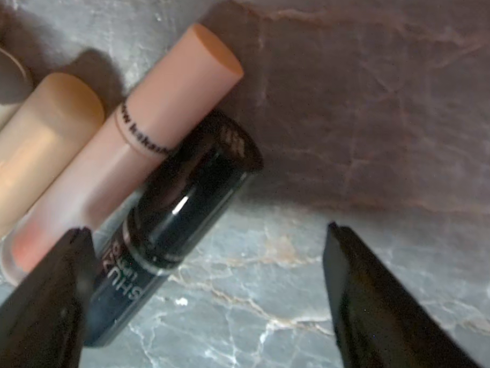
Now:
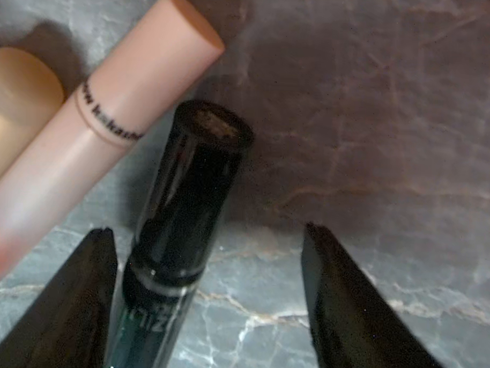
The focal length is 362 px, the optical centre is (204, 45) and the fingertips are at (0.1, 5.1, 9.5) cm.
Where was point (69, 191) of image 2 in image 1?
[109, 197]
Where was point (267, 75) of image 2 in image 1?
[283, 98]
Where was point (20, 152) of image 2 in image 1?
[68, 163]
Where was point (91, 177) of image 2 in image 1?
[128, 186]
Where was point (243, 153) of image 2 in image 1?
[258, 167]
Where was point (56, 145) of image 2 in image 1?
[98, 158]
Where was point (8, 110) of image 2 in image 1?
[58, 127]
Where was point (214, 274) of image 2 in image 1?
[236, 278]
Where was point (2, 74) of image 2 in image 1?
[54, 96]
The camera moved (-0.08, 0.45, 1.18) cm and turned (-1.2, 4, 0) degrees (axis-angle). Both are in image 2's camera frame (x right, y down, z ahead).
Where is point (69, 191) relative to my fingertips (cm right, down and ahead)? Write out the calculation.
Match in image 1: (109, 197)
Lens distortion: small
Corrected for the turn = (109, 197) rotated by (1.2, -4, 0) degrees = (82, 191)
Disparity in x = 82 − 69 = 13 px
Pixels from centre = 82 − 204 = -122 px
Depth = (focal length × move right − pixels from centre × move ahead) / disparity = (362 × (-0.08) − (-122) × 1.18) / 13 = (-28.96 − (-143.96)) / 13 = 115 / 13 = 8.8 cm
Right of the camera ≈ -3.3 cm
Down from the camera ≈ 3.3 cm
From the fingertips = (right, down, depth) − fingertips = (-3.3, 3.3, 8.8) − (0.1, 5.1, 9.5) = (-3.4, -1.8, -0.7) cm
Between the fingers? no
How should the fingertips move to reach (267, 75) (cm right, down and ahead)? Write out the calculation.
Match in image 1: (283, 98)
Lens distortion: small, but non-square pixels can throw off triangulation
Estimated depth ≈ 9.5 cm
Right of the camera = (x − centre x) × depth / focal length = (267 − 204) × 9.5 / 362 = 1.7 cm
Down from the camera = (y − centre y) × depth / focal length = (75 − 45) × 9.5 / 362 = 0.8 cm
From the fingertips = (right, down, depth) − fingertips = (1.7, 0.8, 9.5) − (0.1, 5.1, 9.5) = (1.6, -4.3, 0.0) cm
Between the fingers? no
